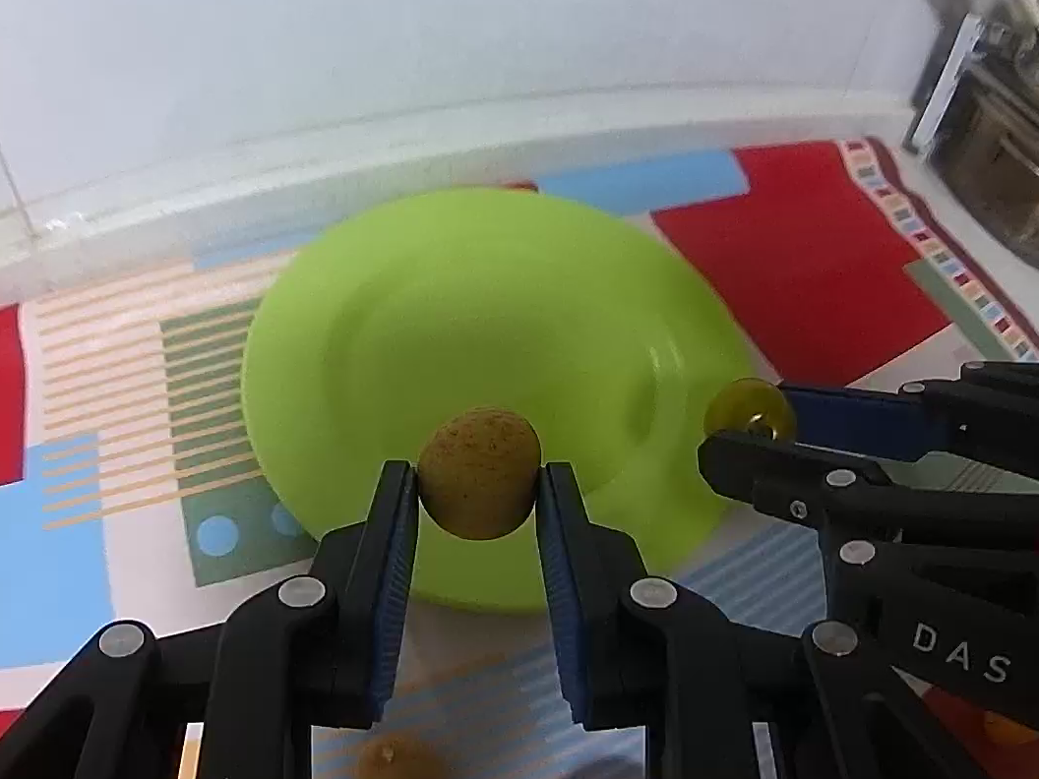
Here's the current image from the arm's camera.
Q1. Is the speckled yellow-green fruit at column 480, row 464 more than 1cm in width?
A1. Yes

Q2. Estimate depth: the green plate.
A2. 28.1cm

